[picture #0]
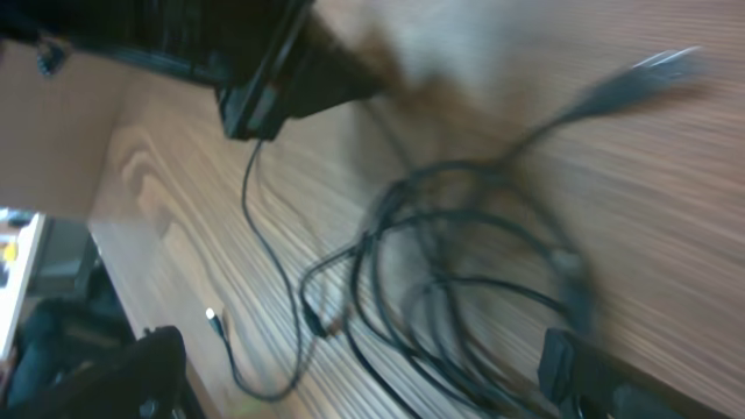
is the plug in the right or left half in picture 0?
right
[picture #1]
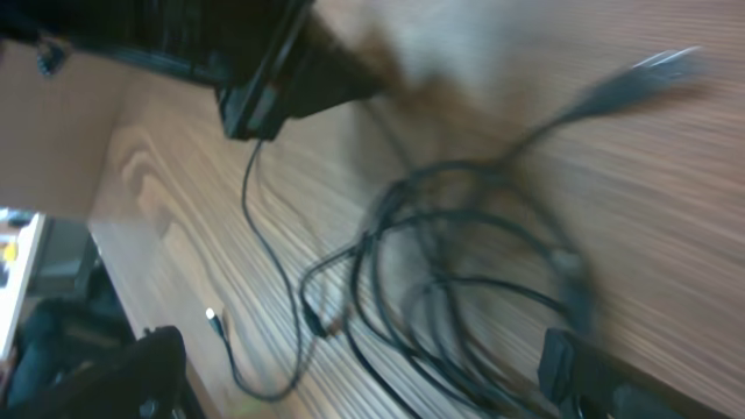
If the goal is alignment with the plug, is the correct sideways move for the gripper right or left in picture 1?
right
